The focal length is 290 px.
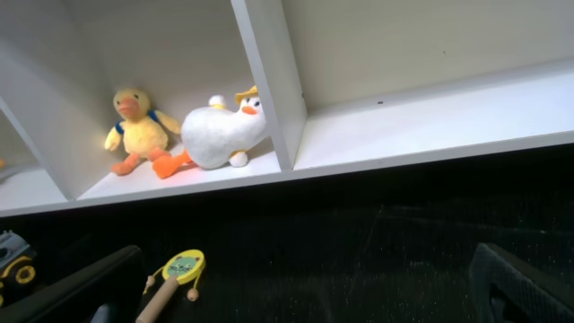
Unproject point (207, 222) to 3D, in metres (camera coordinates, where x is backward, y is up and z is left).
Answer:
(-0.430, -0.086, 0.114)

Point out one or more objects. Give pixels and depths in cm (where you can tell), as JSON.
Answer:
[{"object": "toy truck", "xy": [13, 261]}, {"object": "rattle drum", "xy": [175, 273], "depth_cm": 33.5}]

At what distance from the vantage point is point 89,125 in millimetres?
445

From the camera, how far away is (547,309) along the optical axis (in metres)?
0.062

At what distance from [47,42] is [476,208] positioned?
579 millimetres

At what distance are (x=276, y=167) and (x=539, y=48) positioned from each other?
405 millimetres

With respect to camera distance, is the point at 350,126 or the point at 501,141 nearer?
the point at 501,141

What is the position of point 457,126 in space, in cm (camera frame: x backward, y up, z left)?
(-31.5, 4.1, -18.6)

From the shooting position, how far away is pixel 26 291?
0.402m

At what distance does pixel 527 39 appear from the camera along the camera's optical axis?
1.316 feet

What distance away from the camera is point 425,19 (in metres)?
0.402

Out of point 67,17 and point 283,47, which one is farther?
point 67,17

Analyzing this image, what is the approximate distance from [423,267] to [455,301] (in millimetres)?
40

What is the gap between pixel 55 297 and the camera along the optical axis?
64mm

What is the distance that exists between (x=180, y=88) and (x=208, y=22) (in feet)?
0.370

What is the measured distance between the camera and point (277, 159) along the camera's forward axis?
322 mm

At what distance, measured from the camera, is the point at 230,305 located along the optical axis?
29.4 cm
